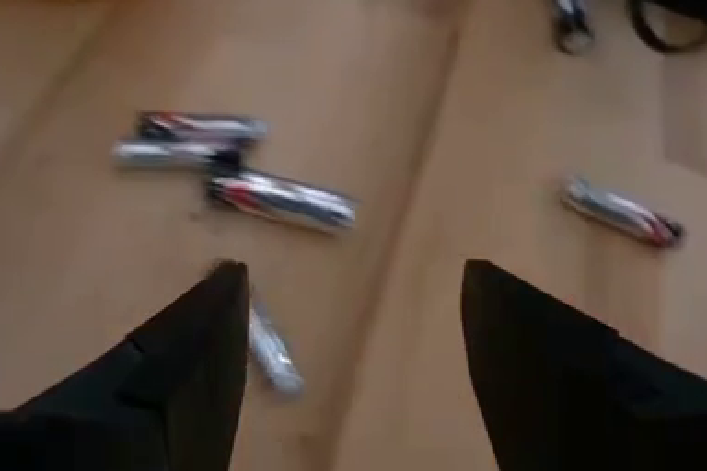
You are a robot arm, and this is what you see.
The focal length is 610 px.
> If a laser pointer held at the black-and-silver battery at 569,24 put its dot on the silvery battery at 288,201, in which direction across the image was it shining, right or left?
Left
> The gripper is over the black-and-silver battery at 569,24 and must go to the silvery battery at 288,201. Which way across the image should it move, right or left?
Left
